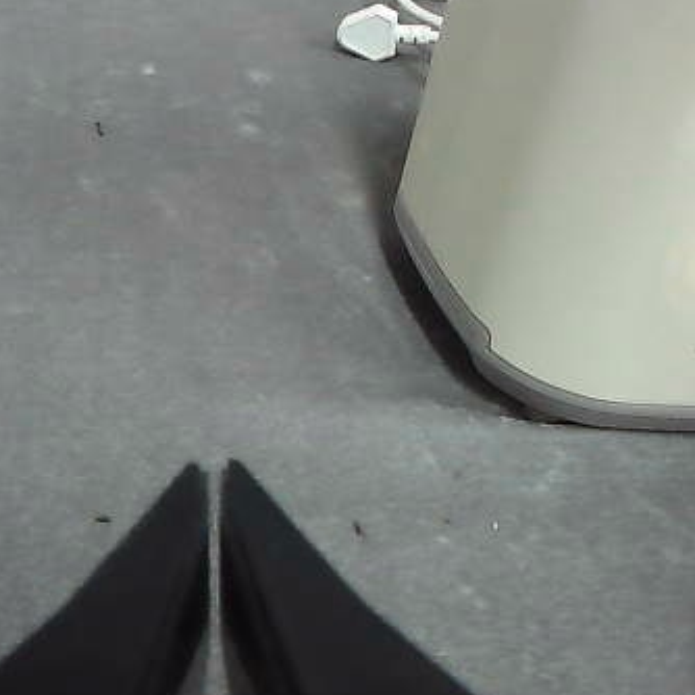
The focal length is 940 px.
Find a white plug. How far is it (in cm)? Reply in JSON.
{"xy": [373, 32], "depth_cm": 60.3}
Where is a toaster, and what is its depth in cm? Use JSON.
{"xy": [631, 202], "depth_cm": 26.7}
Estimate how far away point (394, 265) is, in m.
0.40
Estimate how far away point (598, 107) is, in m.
0.26
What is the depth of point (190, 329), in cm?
34.7
